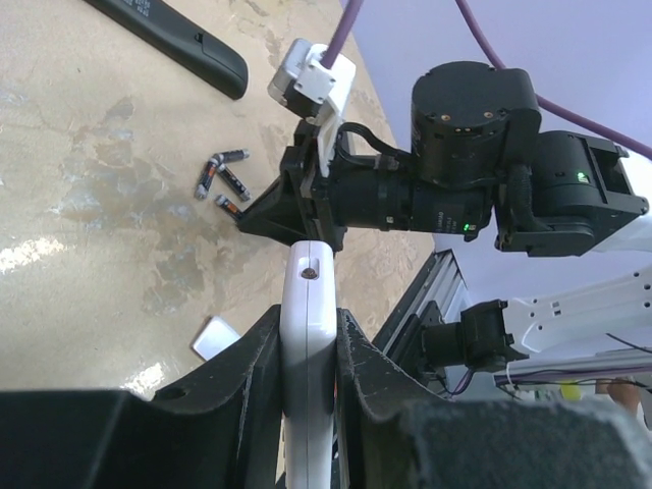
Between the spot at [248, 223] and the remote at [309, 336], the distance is 0.257 m.
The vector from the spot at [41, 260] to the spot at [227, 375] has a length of 0.217 m.
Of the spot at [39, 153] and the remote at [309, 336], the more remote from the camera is the spot at [39, 153].
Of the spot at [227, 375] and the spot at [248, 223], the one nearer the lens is the spot at [227, 375].
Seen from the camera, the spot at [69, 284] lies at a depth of 0.245 m.
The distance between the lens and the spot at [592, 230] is 0.256 m.
